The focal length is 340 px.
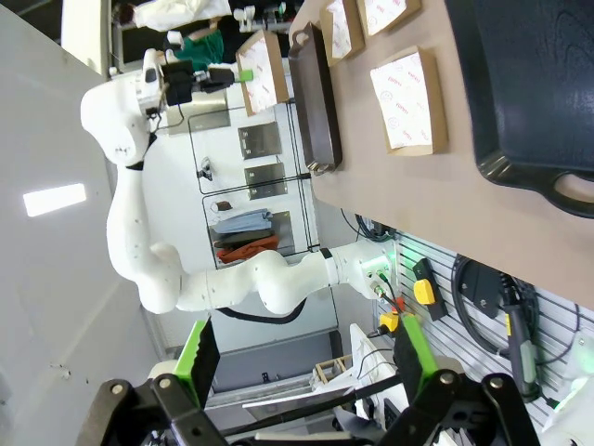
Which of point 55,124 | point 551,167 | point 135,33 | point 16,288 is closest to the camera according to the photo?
point 551,167

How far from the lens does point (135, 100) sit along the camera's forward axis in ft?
1.798

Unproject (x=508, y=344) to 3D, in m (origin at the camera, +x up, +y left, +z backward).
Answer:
(-0.212, -0.393, -0.520)

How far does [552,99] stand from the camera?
0.731 feet

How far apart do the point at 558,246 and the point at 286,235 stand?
13.918 feet

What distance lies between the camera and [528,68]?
0.237 m

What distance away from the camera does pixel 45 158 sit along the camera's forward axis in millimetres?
2317

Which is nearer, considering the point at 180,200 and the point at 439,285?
the point at 439,285

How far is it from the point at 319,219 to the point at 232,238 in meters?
1.161

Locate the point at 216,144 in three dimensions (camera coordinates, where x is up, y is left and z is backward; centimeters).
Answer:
(111.2, 105.5, -416.7)

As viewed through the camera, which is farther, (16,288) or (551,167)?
(16,288)

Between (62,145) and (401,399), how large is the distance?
134.15 inches

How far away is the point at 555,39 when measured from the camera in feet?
0.637

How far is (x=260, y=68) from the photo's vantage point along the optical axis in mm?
594

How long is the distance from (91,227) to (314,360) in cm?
340.4

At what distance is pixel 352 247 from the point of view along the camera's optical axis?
999 mm

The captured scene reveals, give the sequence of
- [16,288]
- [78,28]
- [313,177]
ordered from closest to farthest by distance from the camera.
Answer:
1. [313,177]
2. [16,288]
3. [78,28]

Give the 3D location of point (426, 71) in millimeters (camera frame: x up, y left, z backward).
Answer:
(212, -170, -390)

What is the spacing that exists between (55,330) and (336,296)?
10.765ft

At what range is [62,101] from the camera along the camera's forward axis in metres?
2.651

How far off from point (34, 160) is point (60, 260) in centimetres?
88.8

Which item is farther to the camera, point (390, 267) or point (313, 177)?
point (313, 177)

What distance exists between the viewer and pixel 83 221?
2926 mm
